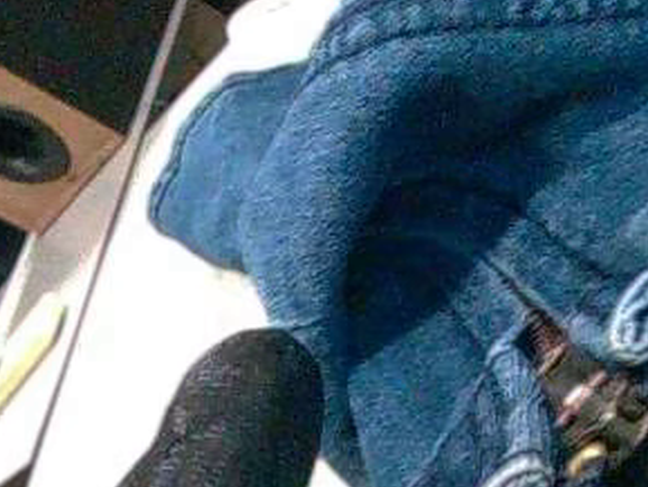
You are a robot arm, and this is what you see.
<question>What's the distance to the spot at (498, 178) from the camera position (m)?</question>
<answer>0.123</answer>
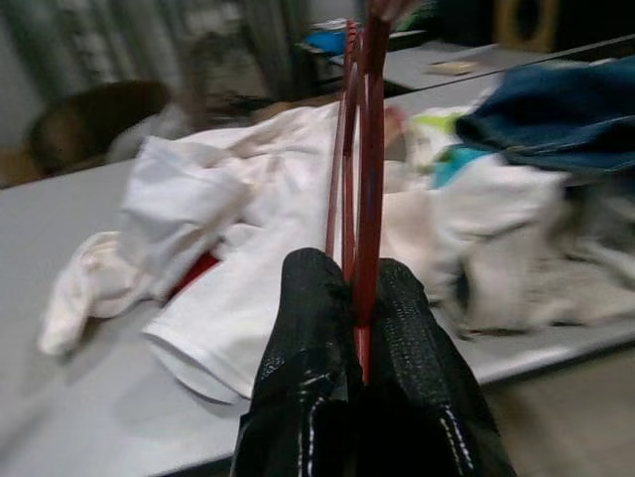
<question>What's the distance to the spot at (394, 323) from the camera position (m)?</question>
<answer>0.068</answer>
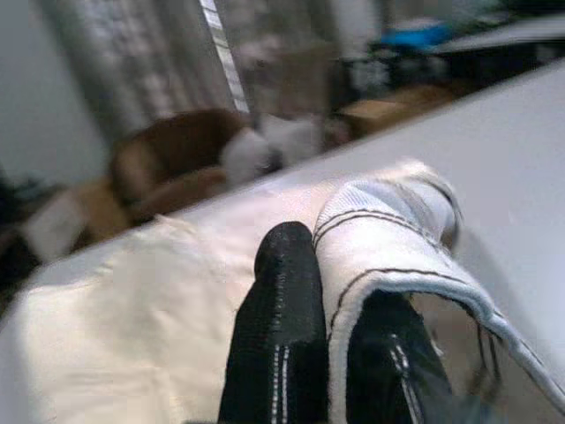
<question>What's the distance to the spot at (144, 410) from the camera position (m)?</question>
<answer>0.250</answer>
